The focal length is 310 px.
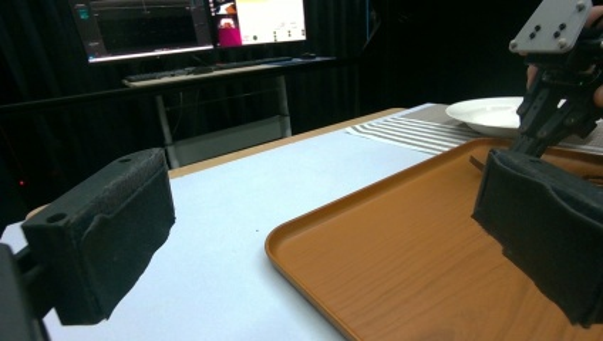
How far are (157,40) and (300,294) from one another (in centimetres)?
162.4

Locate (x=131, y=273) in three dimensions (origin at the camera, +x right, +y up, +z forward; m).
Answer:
(-0.043, -0.026, 0.077)

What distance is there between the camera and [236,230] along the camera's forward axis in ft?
0.987

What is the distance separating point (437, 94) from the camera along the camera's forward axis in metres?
1.077

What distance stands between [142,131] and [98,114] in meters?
0.242

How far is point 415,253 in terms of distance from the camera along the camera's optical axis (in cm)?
24.3

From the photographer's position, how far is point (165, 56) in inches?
60.29

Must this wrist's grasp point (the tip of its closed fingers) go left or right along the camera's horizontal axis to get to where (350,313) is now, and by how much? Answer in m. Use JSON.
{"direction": "right", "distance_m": 0.021}

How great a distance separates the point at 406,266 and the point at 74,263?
0.216 meters

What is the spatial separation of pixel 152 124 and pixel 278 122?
77.3 centimetres

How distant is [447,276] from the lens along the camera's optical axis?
8.51 inches

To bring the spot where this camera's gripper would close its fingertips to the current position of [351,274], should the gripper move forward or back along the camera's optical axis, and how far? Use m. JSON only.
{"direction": "forward", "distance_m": 0.115}

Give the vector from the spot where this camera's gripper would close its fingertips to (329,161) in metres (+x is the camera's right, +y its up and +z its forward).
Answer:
(0.031, 0.016, 0.344)

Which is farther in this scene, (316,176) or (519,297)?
(316,176)

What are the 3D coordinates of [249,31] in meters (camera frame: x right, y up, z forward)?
(-0.285, 0.759, 1.681)

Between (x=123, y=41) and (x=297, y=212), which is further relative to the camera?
(x=123, y=41)

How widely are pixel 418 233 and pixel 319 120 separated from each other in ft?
7.051

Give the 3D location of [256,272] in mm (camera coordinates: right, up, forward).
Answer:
(-35, -80, 242)

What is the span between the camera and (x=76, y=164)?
1.726 metres

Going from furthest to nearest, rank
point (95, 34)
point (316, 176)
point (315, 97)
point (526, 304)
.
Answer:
point (315, 97) > point (95, 34) > point (316, 176) > point (526, 304)

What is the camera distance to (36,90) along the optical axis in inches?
62.90

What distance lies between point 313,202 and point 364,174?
9.8 centimetres

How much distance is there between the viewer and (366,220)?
0.957ft

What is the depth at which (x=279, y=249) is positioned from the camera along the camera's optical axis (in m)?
0.261

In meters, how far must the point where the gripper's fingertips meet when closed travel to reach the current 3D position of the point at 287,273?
0.130

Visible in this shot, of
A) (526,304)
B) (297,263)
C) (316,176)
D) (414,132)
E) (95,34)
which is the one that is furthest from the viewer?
(95,34)

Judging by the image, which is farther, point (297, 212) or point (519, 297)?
point (297, 212)
